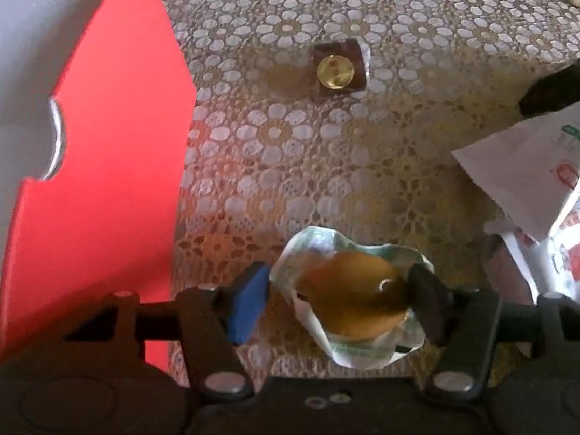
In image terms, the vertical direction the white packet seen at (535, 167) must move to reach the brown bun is down.
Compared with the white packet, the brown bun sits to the left in the photo.
